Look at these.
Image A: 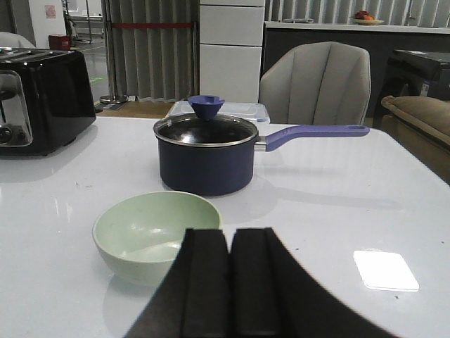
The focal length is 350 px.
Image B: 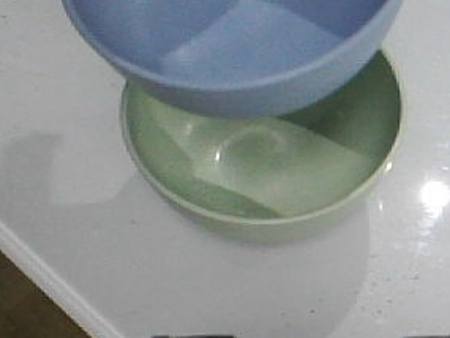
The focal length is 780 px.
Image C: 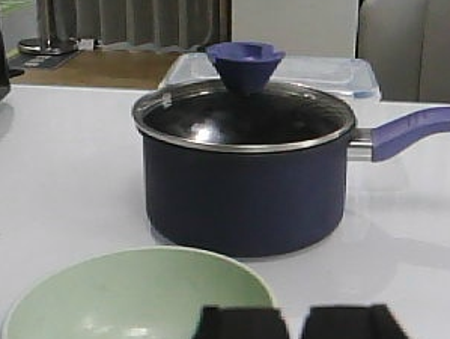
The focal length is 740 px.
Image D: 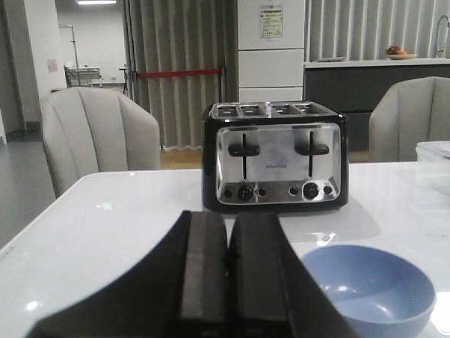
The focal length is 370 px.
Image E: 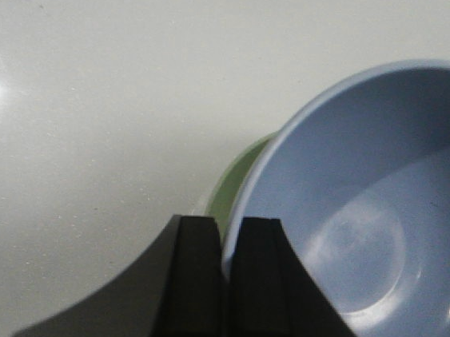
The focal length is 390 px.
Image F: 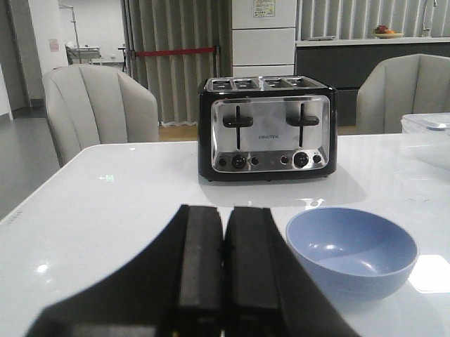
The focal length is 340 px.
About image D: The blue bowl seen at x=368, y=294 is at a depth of 16.8 inches.
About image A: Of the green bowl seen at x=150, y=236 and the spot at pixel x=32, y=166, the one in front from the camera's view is the green bowl seen at x=150, y=236.
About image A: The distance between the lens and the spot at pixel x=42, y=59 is 25.1 inches.
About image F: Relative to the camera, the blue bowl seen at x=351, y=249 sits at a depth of 16.8 inches.
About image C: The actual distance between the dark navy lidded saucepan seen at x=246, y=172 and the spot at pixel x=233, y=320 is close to 15.9 inches.
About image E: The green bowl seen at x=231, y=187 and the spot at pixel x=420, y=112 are 4.0 inches apart.
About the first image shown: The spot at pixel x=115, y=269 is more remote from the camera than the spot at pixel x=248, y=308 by 10.1 inches.
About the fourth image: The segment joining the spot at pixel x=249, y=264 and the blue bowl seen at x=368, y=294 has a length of 15.4 inches.
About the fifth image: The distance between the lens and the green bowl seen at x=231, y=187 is 8.3 inches.
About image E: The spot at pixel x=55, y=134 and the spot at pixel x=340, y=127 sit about 7.5 inches from each other.
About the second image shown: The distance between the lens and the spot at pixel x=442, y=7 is 18.6 inches.
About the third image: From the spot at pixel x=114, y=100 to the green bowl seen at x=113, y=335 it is 19.0 inches.
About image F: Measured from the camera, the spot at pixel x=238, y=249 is 3.5 inches away.
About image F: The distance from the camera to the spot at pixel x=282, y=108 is 24.2 inches.
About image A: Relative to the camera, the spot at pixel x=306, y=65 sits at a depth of 62.3 inches.
